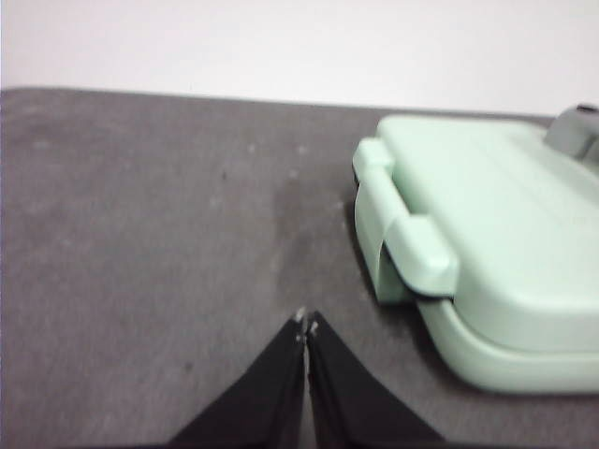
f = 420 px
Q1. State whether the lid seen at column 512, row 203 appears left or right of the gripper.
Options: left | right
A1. right

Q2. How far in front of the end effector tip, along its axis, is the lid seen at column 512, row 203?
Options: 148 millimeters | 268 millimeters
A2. 148 millimeters

